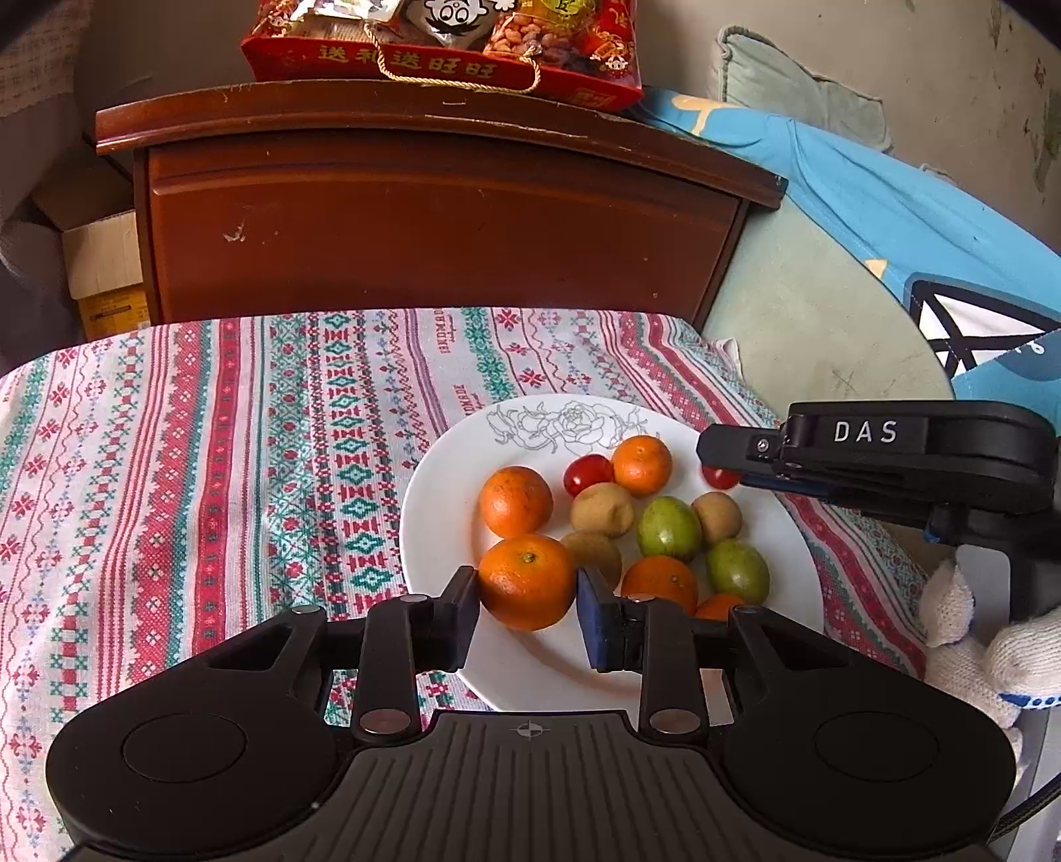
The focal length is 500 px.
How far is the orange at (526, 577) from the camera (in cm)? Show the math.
Actual size ~ 2.8 cm
Edges: (523, 536), (532, 630)
Size in the image = sqrt((532 - 523)**2 + (630 - 536)**2) = 94 px
Distance = focal length * actual size / size in the image = 500 * 2.8 / 94 = 14.9 cm
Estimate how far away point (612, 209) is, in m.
0.317
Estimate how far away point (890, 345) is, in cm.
26.2
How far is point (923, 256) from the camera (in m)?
0.224
